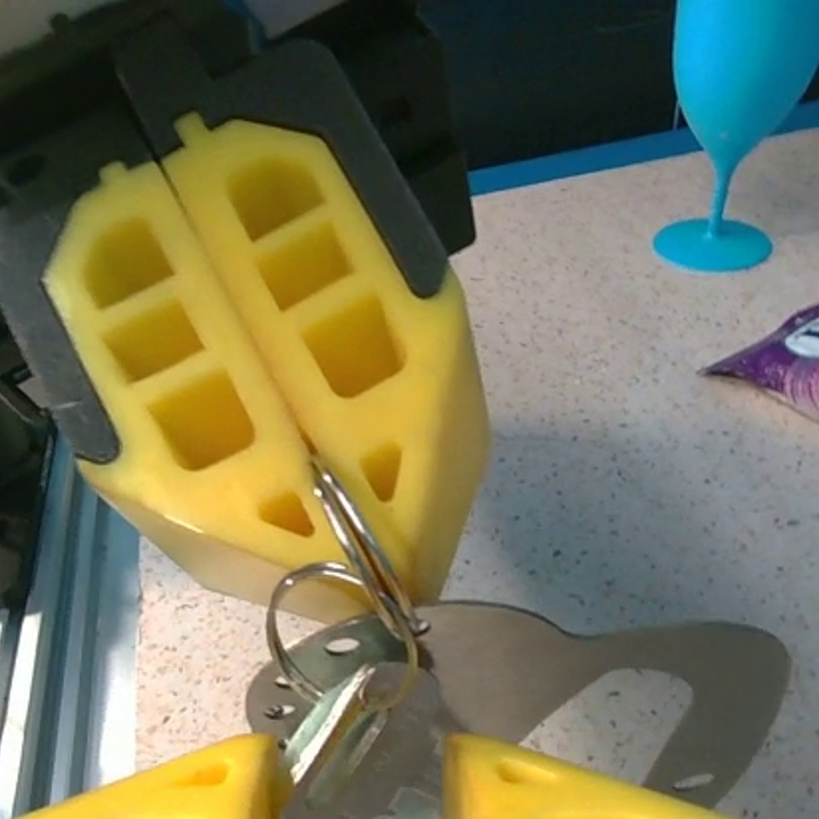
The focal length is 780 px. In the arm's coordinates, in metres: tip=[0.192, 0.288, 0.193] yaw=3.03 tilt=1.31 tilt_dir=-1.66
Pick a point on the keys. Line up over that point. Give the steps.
Keys: pixel (354, 746)
Spot straight below the gripper: (360, 774)
Gap right in the image ≈ 0.000 m
Gap up in the image ≈ 0.001 m
Image right, in the arm's axes = (cos(yaw), sin(yaw)) = (cos(3.03), sin(3.03)) = (-0.994, 0.111)
Image up, in the arm's axes = (-sin(yaw), cos(yaw)) = (-0.111, -0.994)
Move = gap right * image right + gap up * image up = 0.000 * (-0.994, 0.111) + 0.001 * (-0.111, -0.994) = (0.000, -0.001) m
Goal = tip + move = (0.192, 0.288) + (0.000, -0.001) = (0.192, 0.287) m
Length of the move = sqrt(0.000^2 + (-0.001)^2) = 0.001 m
Lined up before moving (within 0.02 m)? 0.001 < 0.02, so yes
